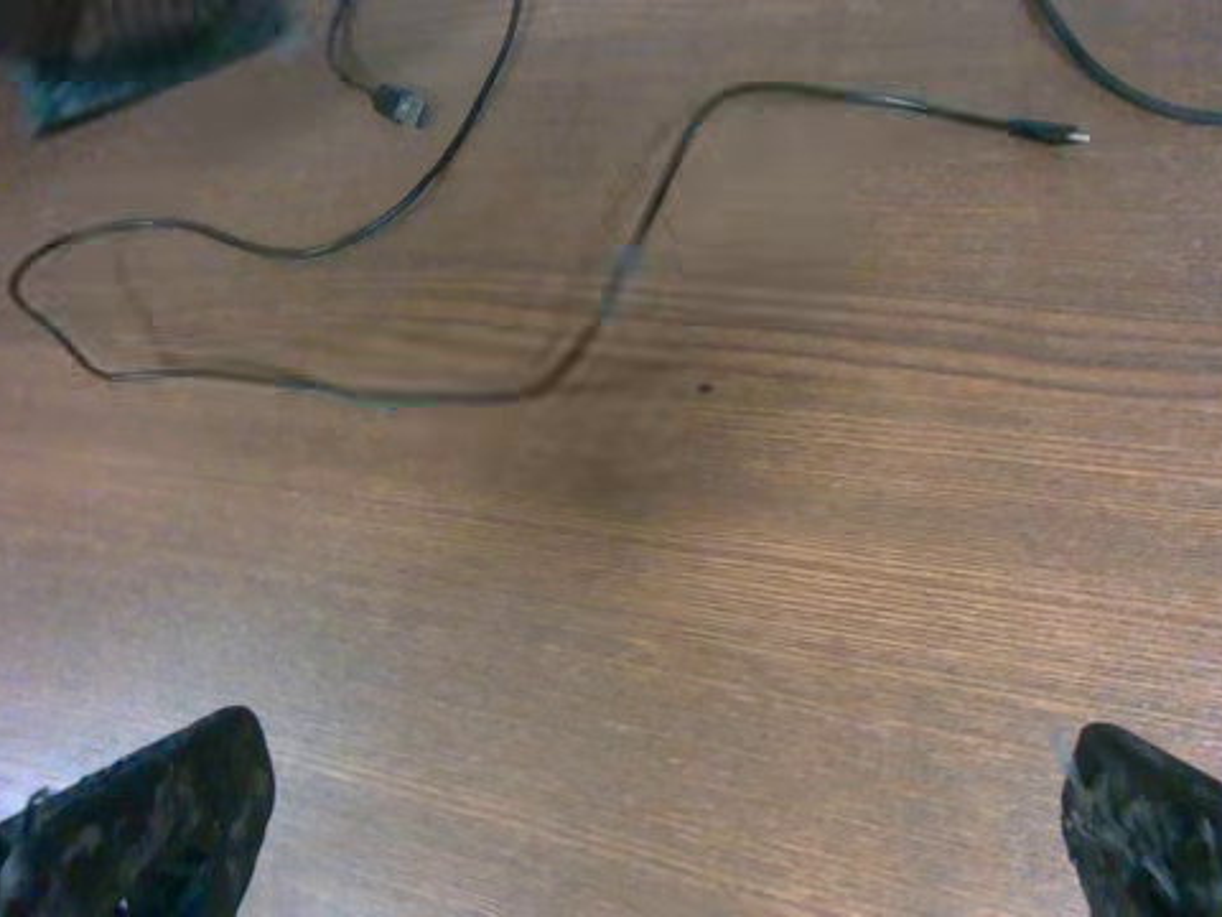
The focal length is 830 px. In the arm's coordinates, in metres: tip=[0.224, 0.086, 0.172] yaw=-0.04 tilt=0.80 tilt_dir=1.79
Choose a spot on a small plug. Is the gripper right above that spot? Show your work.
Small plug: at (403, 105)
Spot straight below the gripper: (823, 753)
Gap right in the image ≈ -0.186 m
Gap up in the image ≈ 0.293 m
Image right, in the arm's axes = (cos(yaw), sin(yaw)) = (cos(-0.04), sin(-0.04)) = (0.999, -0.040)
Image up, in the arm's axes = (-sin(yaw), cos(yaw)) = (0.040, 0.999)
Move = gap right × image right + gap up × image up = -0.186 × (0.999, -0.040) + 0.293 × (0.040, 0.999) = (-0.174, 0.300) m
Goal = tip + move = (0.224, 0.086) + (-0.174, 0.300) = (0.050, 0.386) m
Distance to move = √((-0.174)² + 0.300²) = 0.347 m
Lined up (within 0.02 m)? 0.347 ≥ 0.02, so no
